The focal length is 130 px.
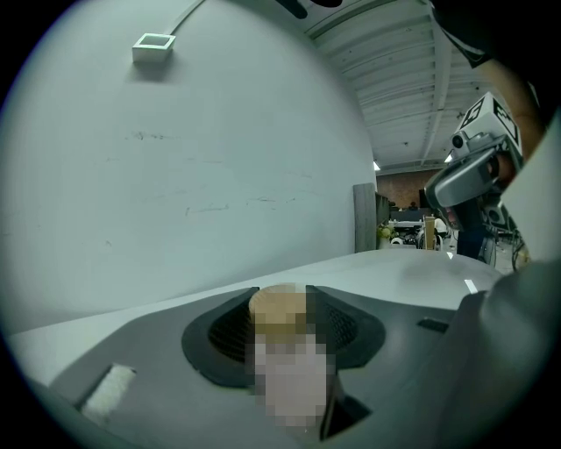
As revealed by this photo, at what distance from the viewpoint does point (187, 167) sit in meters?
0.203

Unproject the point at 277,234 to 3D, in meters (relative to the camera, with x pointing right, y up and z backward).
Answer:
(-0.012, -0.025, -0.354)

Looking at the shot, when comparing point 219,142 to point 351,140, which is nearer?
point 219,142

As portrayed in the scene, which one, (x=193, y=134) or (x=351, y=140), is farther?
(x=351, y=140)

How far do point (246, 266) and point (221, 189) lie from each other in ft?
0.582

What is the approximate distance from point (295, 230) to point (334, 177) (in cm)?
36.2

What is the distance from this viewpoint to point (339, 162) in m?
0.624

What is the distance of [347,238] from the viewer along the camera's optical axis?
2.291ft

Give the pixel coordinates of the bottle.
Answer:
(286, 369)

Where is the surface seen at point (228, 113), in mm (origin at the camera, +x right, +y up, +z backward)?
(-126, 264, -244)

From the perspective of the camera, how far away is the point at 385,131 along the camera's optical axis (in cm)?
199.5

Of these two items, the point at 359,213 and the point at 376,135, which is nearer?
the point at 359,213

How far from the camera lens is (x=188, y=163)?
0.670ft

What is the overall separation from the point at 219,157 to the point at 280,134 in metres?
0.212

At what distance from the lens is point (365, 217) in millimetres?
731

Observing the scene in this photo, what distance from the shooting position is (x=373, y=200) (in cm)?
67.8

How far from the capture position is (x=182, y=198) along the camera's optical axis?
20.2cm

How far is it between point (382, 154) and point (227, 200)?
16.525 feet
